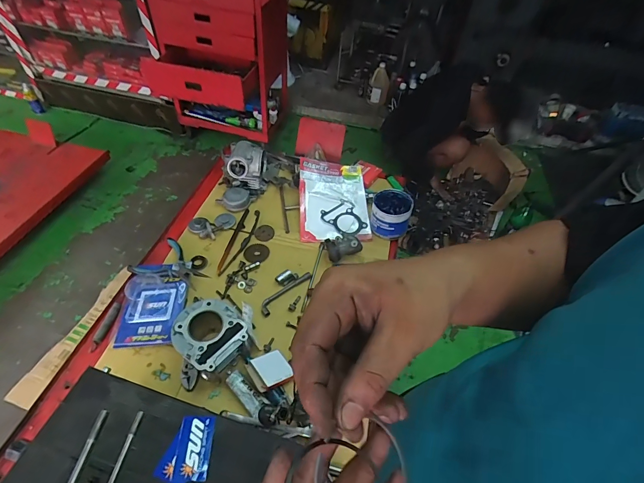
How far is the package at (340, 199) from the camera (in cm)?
97.5
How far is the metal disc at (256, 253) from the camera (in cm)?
86.6
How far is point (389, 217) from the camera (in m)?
0.878
